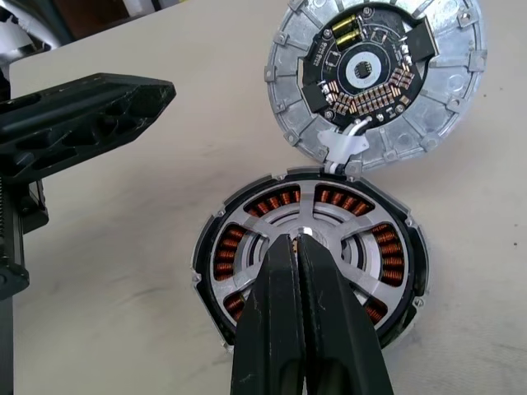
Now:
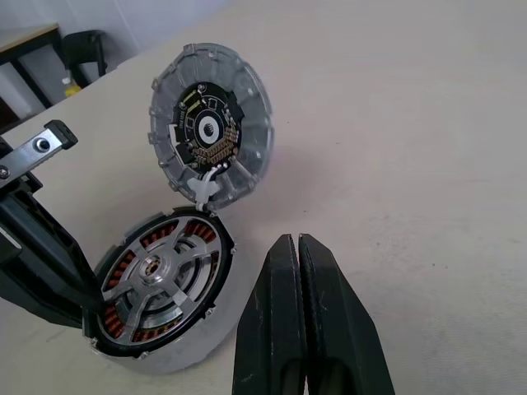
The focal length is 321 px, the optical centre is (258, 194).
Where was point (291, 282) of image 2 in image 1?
on the gripper
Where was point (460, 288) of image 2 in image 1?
out of view
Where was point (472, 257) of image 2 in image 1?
out of view
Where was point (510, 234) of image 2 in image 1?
out of view
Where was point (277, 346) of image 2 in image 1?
on the gripper
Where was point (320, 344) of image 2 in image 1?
on the gripper
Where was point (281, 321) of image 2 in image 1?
on the gripper
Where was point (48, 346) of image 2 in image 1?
[128, 308]
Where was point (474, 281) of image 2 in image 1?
out of view
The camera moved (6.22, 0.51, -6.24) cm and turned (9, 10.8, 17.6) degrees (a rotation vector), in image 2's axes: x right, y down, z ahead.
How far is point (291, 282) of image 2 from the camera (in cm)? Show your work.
Match in image 1: it moves with the camera, so can't triangulate
Depth ≈ 7.3 cm
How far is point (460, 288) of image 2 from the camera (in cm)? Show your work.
Match in image 1: out of view, so can't triangulate
Depth ≈ 14.6 cm
